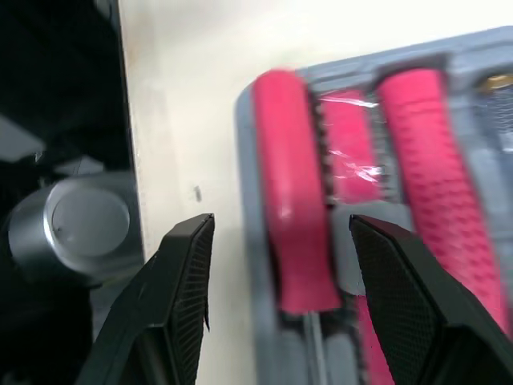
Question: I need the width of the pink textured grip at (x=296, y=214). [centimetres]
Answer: 2.2 centimetres

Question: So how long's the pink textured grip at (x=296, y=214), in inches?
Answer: 3.6 inches

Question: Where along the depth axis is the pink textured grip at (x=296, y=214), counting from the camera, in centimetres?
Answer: 11.2 centimetres

